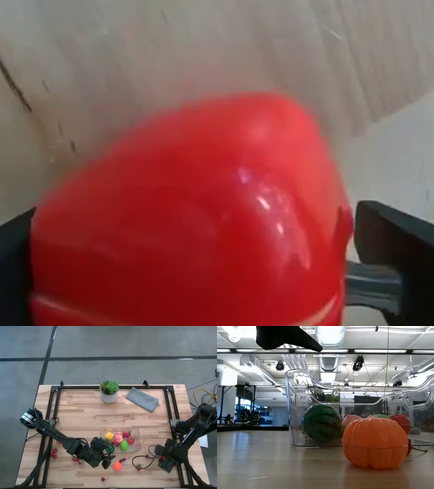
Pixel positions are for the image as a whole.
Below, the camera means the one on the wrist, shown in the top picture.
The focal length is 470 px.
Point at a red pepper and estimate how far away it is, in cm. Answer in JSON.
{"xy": [189, 244], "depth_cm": 7.2}
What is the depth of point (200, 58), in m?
0.10
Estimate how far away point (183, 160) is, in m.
0.08
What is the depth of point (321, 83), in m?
0.11
